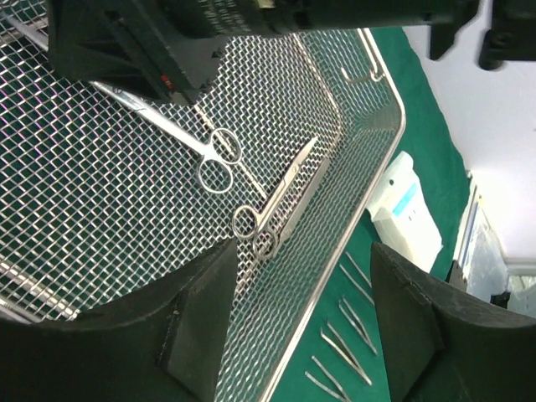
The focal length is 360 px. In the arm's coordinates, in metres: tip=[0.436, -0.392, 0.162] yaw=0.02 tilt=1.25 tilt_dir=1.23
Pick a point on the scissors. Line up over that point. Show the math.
Scissors: at (262, 217)
Going straight down, the gripper lands at: (157, 259)
Error right in the image ~ 0.089 m
Error up in the image ~ 0.040 m
Image right, in the arm's axes = (cos(yaw), sin(yaw)) = (cos(0.02), sin(0.02)) = (1.000, 0.020)
Image up, in the arm's axes = (-sin(yaw), cos(yaw)) = (-0.020, 1.000)
Move = error right * image right + error up * image up = 0.089 * (1.000, 0.020) + 0.040 * (-0.020, 1.000) = (0.088, 0.042) m
Goal = tip + move = (0.436, -0.392) + (0.088, 0.042) = (0.524, -0.350) m
Distance to move = sqrt(0.088**2 + 0.042**2) = 0.098 m
Lined up to begin with (within 0.02 m)? 0.098 >= 0.02, so no
